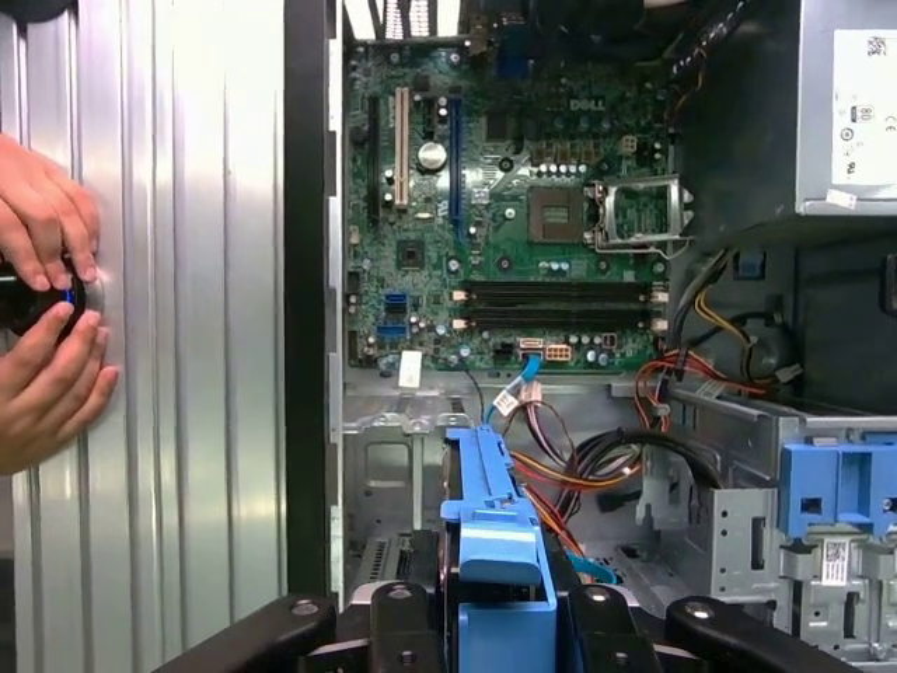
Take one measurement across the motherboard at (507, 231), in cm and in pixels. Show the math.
Physical span ~ 23.1 cm
Endpoints: (505, 368), (511, 58)
Span in pixels = sqrt((511 - 505)**2 + (368 - 58)**2) = 310 px
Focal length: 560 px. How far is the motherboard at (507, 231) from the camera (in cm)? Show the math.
Distance from the camera = focal length * physical span / span in pixels = 560 * 23.1 / 310 = 41.7 cm
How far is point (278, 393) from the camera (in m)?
0.436
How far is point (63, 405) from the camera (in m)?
0.404
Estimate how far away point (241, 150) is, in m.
0.429
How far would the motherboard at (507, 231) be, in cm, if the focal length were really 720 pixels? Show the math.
Distance from the camera = focal length * physical span / span in pixels = 720 * 23.1 / 310 = 53.7 cm
